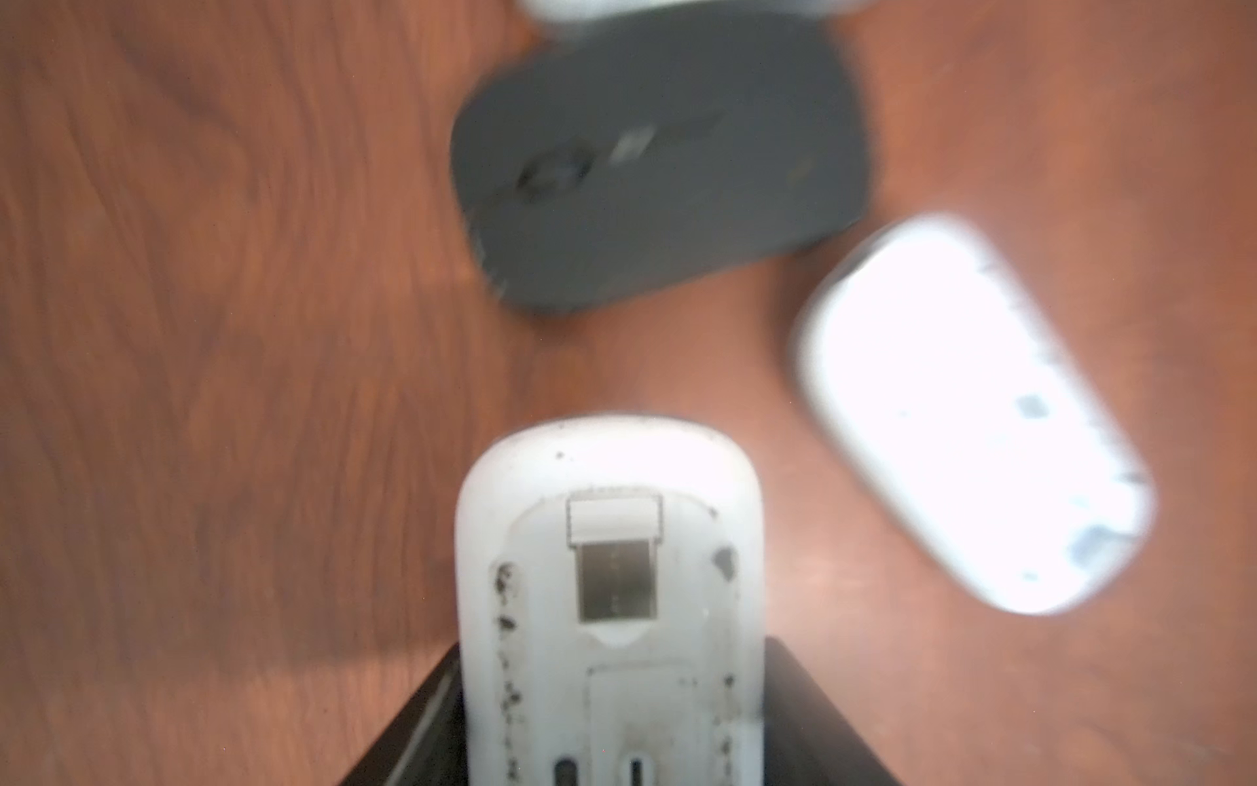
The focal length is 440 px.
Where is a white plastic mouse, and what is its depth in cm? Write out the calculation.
Location: (609, 530)
Endpoints: (457, 600), (763, 600)
Size in pixels = 763 - 457 = 306 px
Actual size ≈ 4.4 cm
Distance = focal length * actual size / size in pixels = 440 * 4.4 / 306 = 6.3 cm
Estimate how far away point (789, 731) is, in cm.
6.2
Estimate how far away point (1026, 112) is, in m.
0.133
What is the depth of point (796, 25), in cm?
10.5
